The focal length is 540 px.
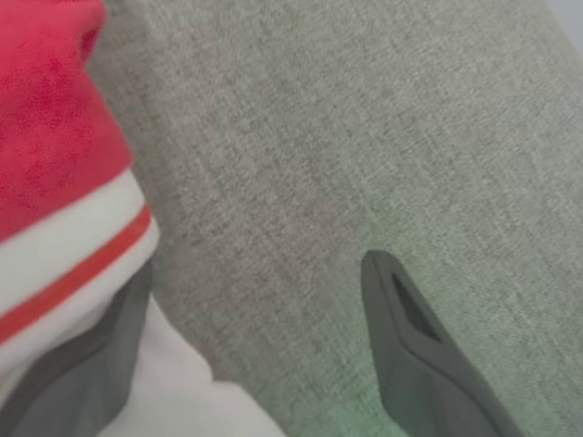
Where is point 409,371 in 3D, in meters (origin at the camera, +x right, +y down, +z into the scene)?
(0.017, 0.022, 0.083)

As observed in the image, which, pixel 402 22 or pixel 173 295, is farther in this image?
pixel 402 22

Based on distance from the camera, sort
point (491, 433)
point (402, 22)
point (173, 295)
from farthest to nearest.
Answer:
point (402, 22) > point (173, 295) > point (491, 433)

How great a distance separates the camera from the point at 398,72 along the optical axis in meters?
0.137

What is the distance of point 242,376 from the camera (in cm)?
10.8

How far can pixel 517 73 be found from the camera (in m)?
0.155

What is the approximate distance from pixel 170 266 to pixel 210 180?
1.9cm

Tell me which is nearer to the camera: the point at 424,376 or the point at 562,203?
the point at 424,376

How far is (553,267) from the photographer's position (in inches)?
5.84

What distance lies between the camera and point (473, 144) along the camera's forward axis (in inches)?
5.66

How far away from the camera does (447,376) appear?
0.257 ft

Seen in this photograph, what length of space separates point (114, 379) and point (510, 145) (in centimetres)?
11.7

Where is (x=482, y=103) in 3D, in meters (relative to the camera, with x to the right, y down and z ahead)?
(0.052, -0.031, 0.148)

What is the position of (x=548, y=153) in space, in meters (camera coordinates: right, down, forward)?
(0.072, -0.018, 0.155)

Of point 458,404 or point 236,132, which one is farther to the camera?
point 236,132

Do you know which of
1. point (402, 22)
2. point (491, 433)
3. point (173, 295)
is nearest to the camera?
point (491, 433)

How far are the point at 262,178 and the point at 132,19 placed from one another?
1.74 inches

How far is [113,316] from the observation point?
3.37 inches

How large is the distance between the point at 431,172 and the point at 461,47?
0.130 ft

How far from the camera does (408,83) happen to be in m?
0.137

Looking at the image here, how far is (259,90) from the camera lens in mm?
118

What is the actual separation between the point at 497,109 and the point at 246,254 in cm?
8.5

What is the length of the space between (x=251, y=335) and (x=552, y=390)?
8.1cm
